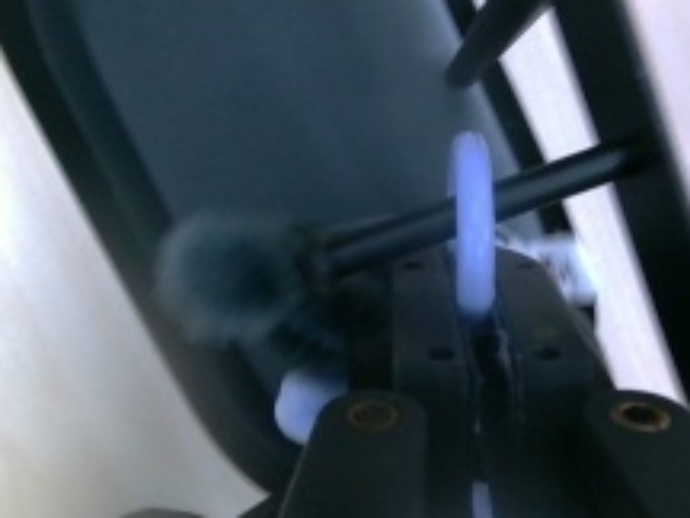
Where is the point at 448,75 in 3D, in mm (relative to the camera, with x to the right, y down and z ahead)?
(38, -67, 252)

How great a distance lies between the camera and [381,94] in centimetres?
26.5

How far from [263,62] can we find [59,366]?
148 mm

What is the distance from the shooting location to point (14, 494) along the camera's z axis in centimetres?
30.2

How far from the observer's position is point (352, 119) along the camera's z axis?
0.267 metres

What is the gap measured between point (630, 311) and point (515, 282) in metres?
0.195

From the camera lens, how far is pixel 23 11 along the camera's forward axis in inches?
10.63

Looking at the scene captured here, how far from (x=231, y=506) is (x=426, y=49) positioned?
20.3 cm

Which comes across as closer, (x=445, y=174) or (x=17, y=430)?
(x=445, y=174)

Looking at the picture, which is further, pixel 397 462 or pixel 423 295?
pixel 423 295

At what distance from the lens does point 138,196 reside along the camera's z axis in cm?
27.8

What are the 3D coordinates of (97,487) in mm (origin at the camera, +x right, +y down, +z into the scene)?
(-103, 96, 299)

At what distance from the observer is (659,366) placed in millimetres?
275

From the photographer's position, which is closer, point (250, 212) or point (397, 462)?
point (397, 462)

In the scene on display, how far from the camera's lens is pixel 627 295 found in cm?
27.2

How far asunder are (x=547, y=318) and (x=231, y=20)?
0.703ft

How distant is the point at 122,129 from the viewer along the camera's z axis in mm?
274
